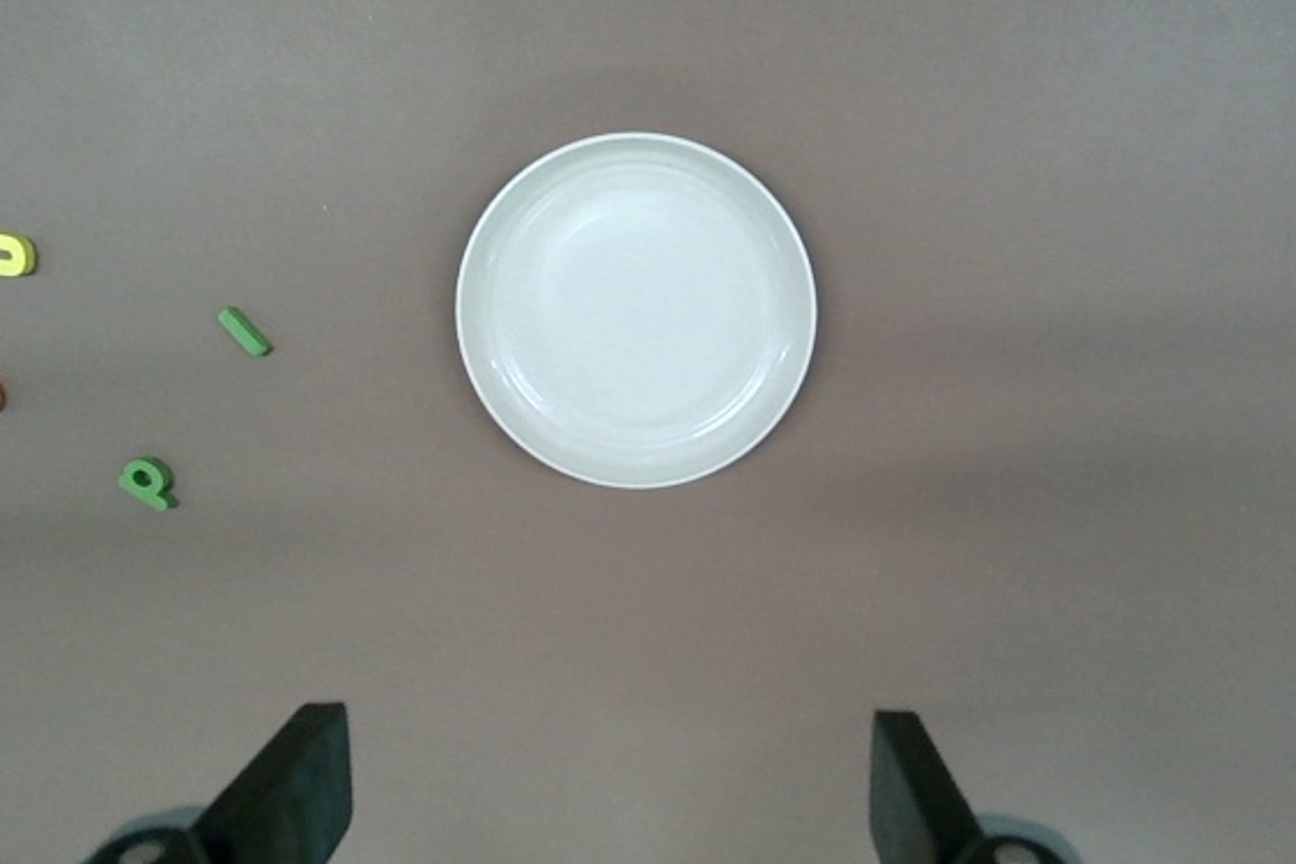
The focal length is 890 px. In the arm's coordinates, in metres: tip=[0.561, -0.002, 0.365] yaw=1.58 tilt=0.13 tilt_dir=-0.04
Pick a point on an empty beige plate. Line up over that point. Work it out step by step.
Empty beige plate: at (637, 311)
Spot straight below the gripper: (655, 357)
Gap right in the image: about -0.010 m
Gap up in the image: about 0.027 m
Image right, in the arm's axes = (cos(yaw), sin(yaw)) = (cos(1.58), sin(1.58)) = (-0.009, 1.000)
Image up, in the arm's axes = (-sin(yaw), cos(yaw)) = (-1.000, -0.009)
Move = gap right * image right + gap up * image up = -0.010 * (-0.009, 1.000) + 0.027 * (-1.000, -0.009) = (-0.027, -0.010) m
Goal = tip + move = (0.561, -0.002) + (-0.027, -0.010) = (0.534, -0.012) m
Distance to move = sqrt((-0.027)^2 + (-0.010)^2) = 0.029 m
Lined up before the move (within 0.02 m)? 0.029 >= 0.02, so no
